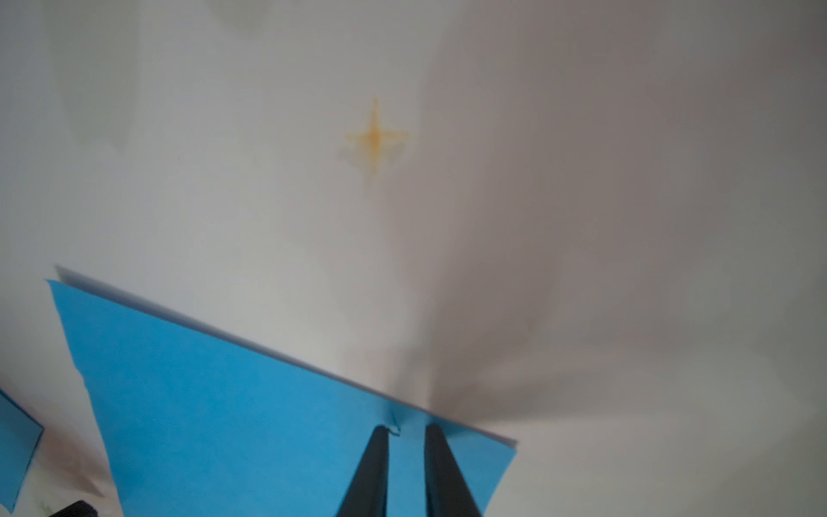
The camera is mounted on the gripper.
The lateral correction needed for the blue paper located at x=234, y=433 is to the left.
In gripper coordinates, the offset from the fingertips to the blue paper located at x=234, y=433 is 0.080 m to the left, 0.034 m down and 0.024 m forward.
